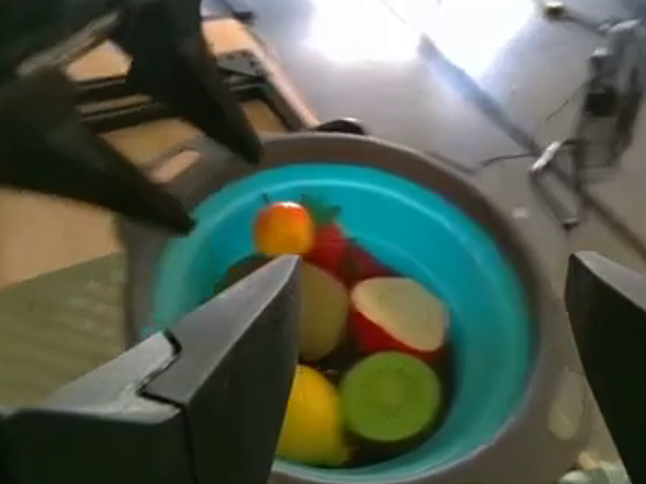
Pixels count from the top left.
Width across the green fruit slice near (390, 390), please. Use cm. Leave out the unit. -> 4.6
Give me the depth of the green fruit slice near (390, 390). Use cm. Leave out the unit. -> 28.1
